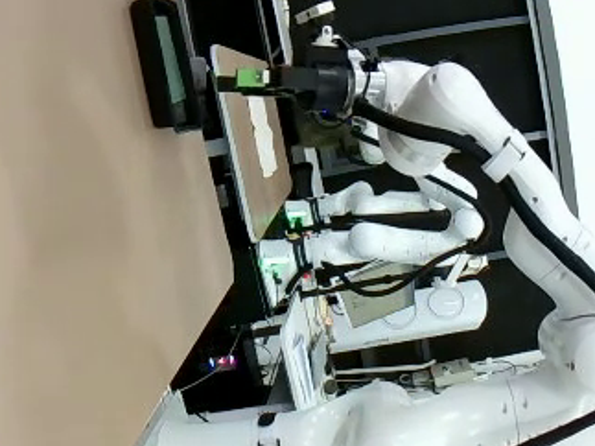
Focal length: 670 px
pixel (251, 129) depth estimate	230.1 centimetres
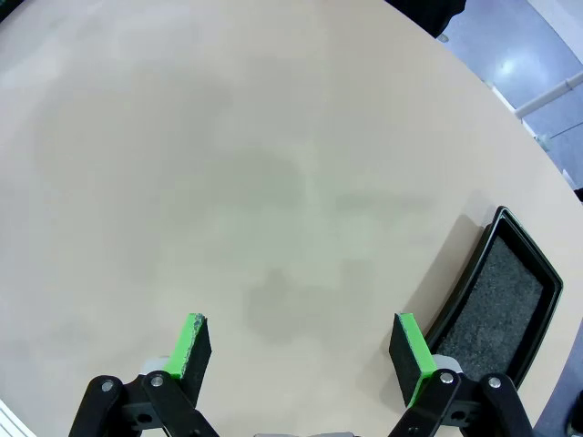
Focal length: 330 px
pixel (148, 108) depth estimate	25.3 centimetres
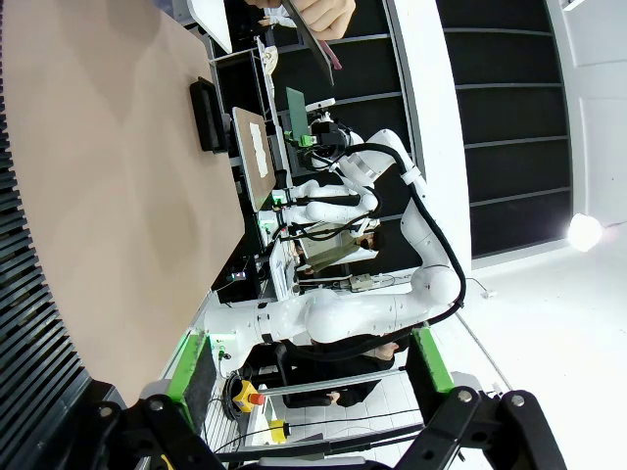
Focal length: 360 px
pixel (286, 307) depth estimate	97.6 centimetres
